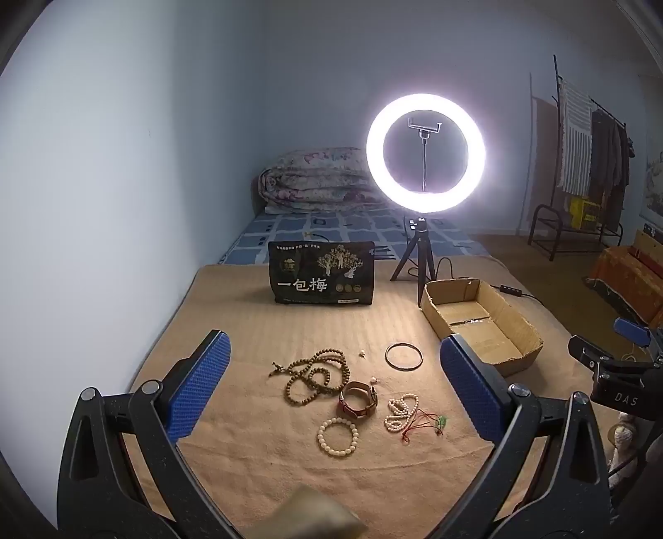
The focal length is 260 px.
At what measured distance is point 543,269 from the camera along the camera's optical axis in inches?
53.01

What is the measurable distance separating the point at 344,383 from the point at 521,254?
187.1 centimetres

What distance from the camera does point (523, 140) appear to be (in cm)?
153.4

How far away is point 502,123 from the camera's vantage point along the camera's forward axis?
4.873ft

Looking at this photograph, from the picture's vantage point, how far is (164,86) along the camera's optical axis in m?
0.410

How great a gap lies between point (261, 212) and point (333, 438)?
4.099ft

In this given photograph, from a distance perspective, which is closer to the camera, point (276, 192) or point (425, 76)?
point (276, 192)

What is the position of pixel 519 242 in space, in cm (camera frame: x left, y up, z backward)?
(-161.4, 16.0, -176.7)

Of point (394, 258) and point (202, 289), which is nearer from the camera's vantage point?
point (202, 289)

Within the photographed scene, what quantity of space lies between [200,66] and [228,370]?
85.7 cm

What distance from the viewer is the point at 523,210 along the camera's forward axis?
182.4cm

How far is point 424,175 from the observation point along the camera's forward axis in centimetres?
50.1

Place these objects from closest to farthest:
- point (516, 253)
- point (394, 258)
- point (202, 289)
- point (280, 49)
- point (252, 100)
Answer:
point (202, 289), point (394, 258), point (252, 100), point (280, 49), point (516, 253)

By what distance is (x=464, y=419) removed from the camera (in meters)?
0.296

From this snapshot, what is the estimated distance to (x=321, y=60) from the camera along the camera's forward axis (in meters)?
1.304

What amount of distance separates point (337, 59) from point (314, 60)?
151 mm

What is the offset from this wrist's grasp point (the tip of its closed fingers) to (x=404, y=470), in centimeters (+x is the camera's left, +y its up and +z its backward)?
(-9.4, -23.9, -10.8)

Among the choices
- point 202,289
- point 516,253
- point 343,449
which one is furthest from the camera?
point 516,253

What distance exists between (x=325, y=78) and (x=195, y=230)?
1361 millimetres

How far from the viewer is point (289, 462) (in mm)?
258

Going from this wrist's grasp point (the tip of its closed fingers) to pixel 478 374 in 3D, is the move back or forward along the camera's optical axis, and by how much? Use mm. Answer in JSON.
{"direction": "back", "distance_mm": 56}

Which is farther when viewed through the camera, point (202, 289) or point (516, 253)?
point (516, 253)

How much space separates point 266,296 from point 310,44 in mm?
1658

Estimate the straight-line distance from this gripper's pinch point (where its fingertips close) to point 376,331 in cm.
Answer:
39.6

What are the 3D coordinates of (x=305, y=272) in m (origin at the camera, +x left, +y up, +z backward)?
(0.060, -0.024, -0.567)

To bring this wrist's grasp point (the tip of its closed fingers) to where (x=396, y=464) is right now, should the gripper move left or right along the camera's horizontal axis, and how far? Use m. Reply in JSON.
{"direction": "right", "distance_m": 0.085}

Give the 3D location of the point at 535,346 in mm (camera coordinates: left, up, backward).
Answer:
(-381, -160, -344)
